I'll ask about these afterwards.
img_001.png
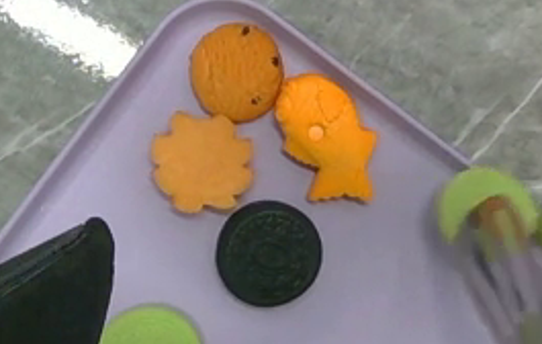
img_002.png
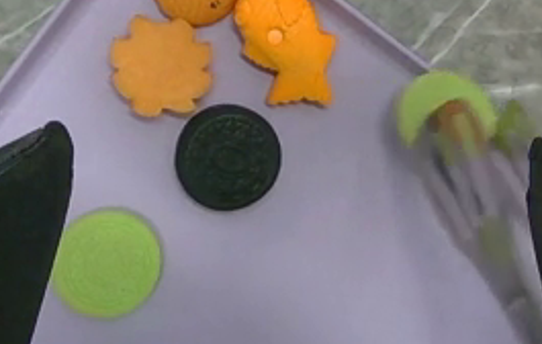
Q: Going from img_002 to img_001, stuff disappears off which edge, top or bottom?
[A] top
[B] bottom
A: [B]
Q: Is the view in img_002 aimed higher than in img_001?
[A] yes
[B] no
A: [B]
